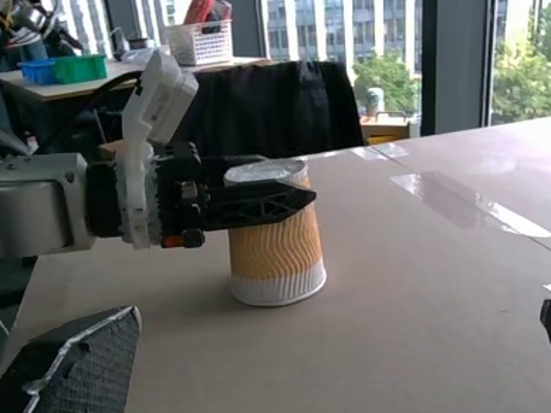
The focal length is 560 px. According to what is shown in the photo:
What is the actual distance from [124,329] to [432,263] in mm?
358

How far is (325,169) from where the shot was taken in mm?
686

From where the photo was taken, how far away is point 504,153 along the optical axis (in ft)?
2.201

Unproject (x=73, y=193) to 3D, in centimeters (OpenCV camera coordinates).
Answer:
(-12.1, -0.7, 34.4)

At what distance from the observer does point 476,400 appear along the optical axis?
0.271 metres

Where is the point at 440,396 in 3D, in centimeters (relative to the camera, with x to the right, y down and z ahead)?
(8.4, 9.7, 27.8)

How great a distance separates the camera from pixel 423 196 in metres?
0.562

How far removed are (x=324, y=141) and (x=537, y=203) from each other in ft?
2.233

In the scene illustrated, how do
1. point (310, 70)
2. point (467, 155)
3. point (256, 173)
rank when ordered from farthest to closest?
point (310, 70) → point (467, 155) → point (256, 173)

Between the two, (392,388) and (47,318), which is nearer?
(392,388)

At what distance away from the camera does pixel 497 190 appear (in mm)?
557

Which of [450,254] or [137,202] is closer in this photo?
[137,202]

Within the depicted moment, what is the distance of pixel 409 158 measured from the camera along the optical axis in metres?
0.695

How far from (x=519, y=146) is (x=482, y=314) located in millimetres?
414

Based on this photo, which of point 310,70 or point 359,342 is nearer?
point 359,342

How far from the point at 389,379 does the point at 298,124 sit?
89.4 cm

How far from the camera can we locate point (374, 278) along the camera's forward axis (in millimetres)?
405

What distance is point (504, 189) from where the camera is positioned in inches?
22.04

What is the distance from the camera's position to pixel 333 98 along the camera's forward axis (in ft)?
3.825

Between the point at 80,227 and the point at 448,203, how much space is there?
13.39 inches

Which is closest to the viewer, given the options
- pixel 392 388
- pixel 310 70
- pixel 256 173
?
pixel 392 388

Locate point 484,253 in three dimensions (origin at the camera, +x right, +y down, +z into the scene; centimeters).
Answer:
(16.1, 3.7, 43.0)

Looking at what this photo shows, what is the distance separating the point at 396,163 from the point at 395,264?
278 millimetres
